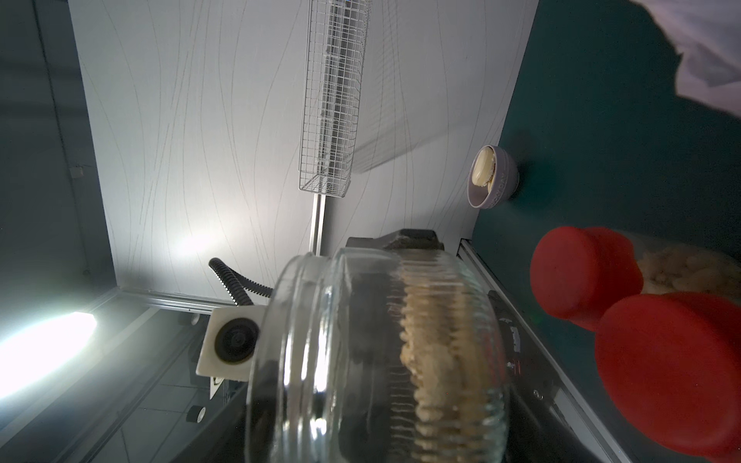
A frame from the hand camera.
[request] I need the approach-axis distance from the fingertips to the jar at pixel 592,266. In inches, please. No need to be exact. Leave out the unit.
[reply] 3
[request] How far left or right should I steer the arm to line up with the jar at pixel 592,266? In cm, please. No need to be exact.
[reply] 14 right
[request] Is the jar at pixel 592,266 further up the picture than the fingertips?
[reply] yes
